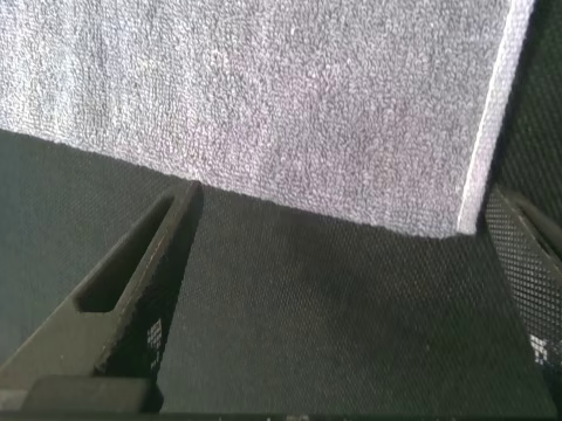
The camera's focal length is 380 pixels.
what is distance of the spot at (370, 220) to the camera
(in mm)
137
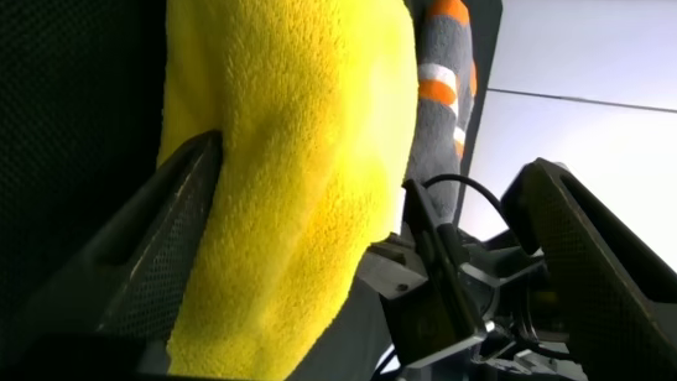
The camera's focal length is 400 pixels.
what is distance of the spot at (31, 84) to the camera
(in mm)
97
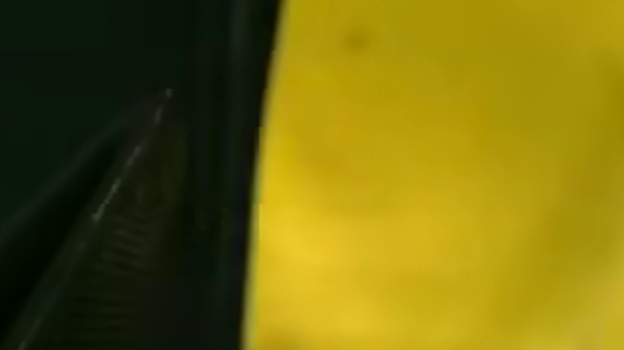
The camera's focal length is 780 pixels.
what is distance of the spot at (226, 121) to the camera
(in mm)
211
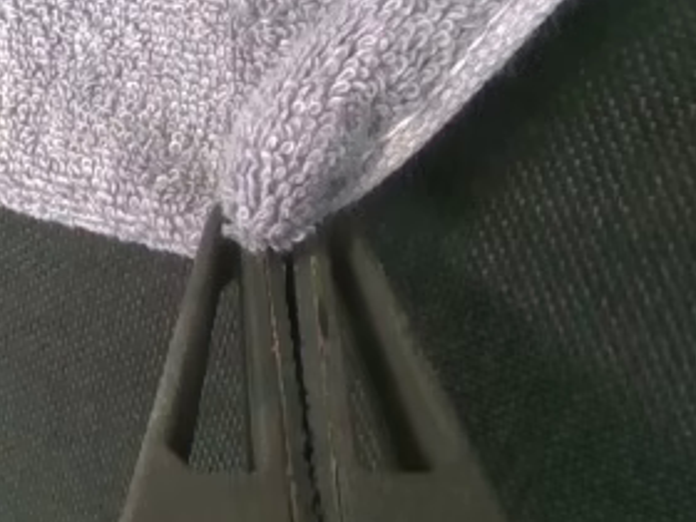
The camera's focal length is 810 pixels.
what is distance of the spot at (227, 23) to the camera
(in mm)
129
